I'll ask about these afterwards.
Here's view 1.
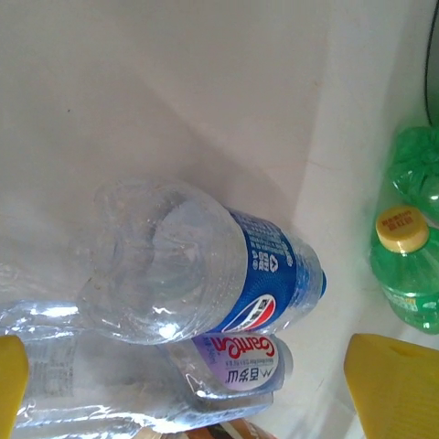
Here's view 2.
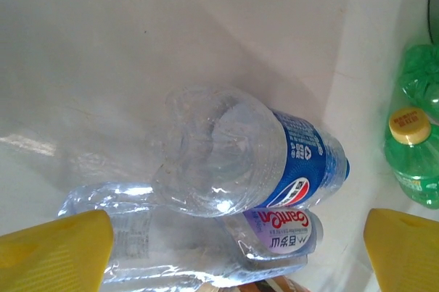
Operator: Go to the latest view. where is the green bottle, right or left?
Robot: Right
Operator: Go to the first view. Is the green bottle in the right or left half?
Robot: Right
